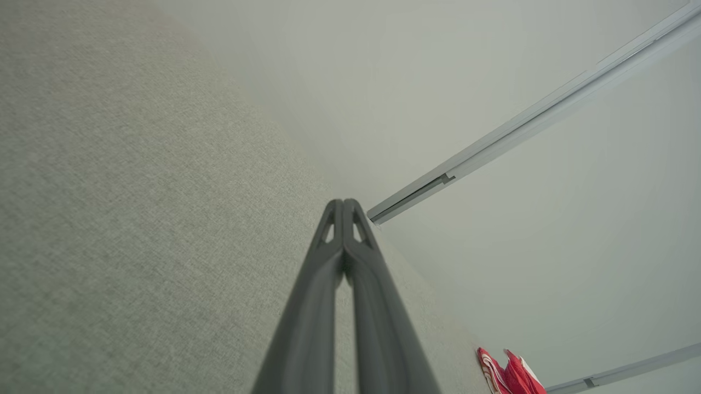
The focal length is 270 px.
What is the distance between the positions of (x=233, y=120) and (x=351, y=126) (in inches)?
15.95

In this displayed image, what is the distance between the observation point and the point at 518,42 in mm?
568

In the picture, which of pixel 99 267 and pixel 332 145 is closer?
pixel 99 267

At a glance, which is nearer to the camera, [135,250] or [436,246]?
[135,250]

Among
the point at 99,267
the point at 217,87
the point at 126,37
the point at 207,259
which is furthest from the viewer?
the point at 217,87

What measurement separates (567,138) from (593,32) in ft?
0.755

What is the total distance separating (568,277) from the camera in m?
0.821

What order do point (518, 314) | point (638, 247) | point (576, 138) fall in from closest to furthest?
point (576, 138) < point (638, 247) < point (518, 314)

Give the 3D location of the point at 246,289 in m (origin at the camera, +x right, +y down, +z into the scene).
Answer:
(-0.081, 0.080, 0.209)

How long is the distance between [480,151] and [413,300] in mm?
450

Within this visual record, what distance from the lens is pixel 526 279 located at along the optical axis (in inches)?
33.41

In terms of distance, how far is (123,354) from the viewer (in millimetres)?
135

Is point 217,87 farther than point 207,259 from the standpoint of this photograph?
Yes

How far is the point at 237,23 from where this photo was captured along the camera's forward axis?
0.624 meters

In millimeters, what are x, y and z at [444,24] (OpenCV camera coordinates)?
(201, -351, 572)

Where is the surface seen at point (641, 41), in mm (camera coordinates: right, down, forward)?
(613, -308, 532)

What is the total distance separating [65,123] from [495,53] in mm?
702

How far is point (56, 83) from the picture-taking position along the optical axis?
181 mm

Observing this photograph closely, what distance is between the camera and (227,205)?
24.2 cm

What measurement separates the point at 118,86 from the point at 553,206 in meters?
0.915

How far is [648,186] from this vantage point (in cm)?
65.9

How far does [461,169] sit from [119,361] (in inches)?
28.91

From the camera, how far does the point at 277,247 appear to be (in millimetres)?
259
